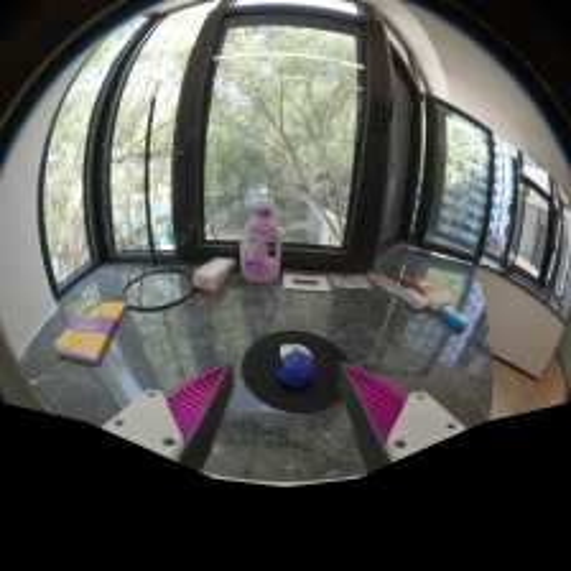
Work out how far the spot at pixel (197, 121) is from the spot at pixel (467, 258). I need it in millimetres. About 1815 millimetres.
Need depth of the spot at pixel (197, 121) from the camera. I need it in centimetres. About 53.4 centimetres.
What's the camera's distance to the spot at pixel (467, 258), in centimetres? About 122.9 centimetres.
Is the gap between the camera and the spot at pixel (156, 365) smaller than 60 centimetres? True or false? True.
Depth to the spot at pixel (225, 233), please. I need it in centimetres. About 80.6 centimetres.
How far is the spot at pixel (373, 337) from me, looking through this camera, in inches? About 20.1 inches.
